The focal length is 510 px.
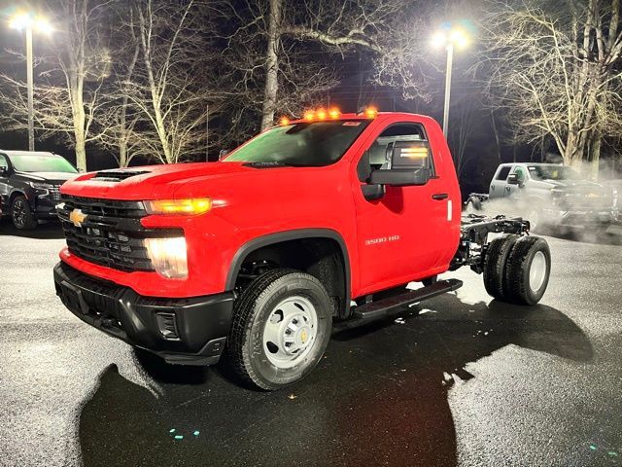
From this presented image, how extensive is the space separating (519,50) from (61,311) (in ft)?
68.1

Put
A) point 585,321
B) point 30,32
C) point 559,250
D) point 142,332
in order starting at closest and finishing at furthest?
point 142,332
point 585,321
point 559,250
point 30,32

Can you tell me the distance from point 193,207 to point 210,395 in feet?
4.59

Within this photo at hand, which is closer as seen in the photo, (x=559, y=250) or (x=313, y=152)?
(x=313, y=152)

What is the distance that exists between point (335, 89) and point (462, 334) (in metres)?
43.5

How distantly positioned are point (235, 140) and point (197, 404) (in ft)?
84.2

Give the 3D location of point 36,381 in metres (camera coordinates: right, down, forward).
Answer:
(-2.04, 1.10, 3.81)

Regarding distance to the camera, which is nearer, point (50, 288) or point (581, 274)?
point (50, 288)

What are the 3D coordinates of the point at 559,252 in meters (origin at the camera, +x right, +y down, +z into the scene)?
(5.03, 0.38, 10.38)

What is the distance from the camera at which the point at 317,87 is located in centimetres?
2067

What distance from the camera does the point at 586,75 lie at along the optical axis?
20328 millimetres

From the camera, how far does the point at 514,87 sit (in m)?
22.2

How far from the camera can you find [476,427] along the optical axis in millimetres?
3213

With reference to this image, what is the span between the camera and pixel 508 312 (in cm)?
583

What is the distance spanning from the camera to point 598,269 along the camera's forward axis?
335 inches

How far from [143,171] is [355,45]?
60.8 ft

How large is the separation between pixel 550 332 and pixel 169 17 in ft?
71.4

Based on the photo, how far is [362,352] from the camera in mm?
4516

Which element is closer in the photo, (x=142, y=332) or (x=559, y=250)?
(x=142, y=332)

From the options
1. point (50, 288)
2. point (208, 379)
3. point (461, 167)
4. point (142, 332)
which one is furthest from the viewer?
point (461, 167)

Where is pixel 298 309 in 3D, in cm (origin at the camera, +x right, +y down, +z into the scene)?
(-9, 56, 375)

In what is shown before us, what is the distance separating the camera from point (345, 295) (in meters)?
3.99

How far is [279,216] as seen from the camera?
3490 millimetres
